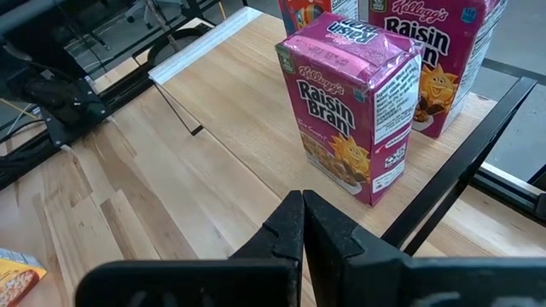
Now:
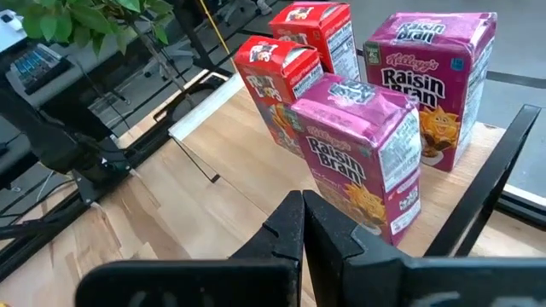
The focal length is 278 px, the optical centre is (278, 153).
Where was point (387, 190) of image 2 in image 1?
[376, 142]
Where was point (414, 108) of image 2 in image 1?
[418, 54]
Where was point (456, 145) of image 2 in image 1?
[449, 110]
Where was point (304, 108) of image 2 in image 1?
[298, 45]
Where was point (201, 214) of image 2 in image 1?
[179, 166]
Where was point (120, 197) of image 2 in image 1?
[94, 142]
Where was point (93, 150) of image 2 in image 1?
[64, 89]
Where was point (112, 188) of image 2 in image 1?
[85, 131]
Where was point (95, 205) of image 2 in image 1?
[66, 148]
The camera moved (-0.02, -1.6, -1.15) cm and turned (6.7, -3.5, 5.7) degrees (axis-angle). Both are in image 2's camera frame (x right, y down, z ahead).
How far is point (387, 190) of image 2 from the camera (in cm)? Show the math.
Match in image 1: (376, 142)
Lens distortion: small
Corrected for the turn = (376, 142) rotated by (-6.7, 3.5, -5.7) degrees = (396, 164)
Disparity in y = 164 − 190 = -26 px
Pixels from centre = 164 − 153 = 11 px
Depth = (focal length × move down − pixels from centre × move ahead) ÷ disparity = (278 × (-1.6) − 11 × (-1.15)) ÷ (-26) = (-444.8 − (-12.65)) ÷ (-26) = -432.15 ÷ (-26) = 16.6 cm
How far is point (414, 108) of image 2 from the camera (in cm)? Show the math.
Match in image 1: (418, 54)
Lens distortion: small
Corrected for the turn = (418, 54) rotated by (-6.7, 3.5, -5.7) degrees = (425, 73)
Disparity in y = 73 − 108 = -35 px
Pixels from centre = 73 − 153 = -80 px
Depth = (focal length × move down − pixels from centre × move ahead) ÷ disparity = (278 × (-1.6) − (-80) × (-1.15)) ÷ (-35) = (-444.8 − 92) ÷ (-35) = -536.8 ÷ (-35) = 15.3 cm
